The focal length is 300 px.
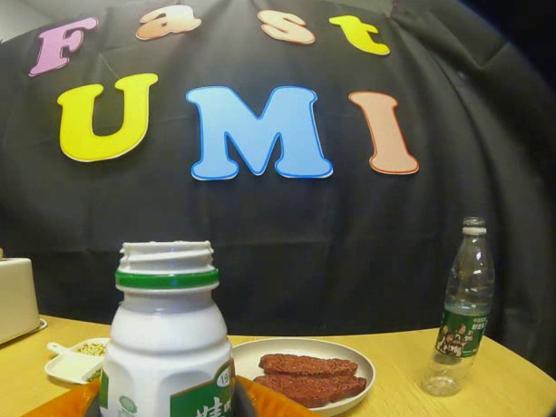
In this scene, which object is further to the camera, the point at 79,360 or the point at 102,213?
the point at 102,213

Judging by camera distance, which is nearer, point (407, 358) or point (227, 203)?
point (407, 358)

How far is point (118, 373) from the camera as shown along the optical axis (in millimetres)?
75

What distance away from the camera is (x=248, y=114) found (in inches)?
29.76

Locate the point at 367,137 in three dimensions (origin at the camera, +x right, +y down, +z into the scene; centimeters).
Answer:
(25.7, -22.6, 77.3)

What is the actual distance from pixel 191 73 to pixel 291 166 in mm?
427

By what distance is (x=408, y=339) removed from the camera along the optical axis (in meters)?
0.415

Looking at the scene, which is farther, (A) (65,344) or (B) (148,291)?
(A) (65,344)

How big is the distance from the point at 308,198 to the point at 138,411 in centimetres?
68.6

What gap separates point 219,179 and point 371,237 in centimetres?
41.3

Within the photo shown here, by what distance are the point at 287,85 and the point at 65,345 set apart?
871 mm

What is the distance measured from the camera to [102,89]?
77.4cm

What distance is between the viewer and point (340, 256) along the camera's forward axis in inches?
28.50

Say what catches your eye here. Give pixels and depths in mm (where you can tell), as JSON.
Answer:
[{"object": "small white dish", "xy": [76, 363], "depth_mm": 272}, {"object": "clear water bottle", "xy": [462, 309]}]

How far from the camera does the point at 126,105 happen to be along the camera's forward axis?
75.8cm

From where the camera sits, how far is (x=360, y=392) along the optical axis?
0.825 ft

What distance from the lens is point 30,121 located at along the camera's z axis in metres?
0.761

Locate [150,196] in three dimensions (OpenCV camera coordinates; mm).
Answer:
(-326, -44, 722)
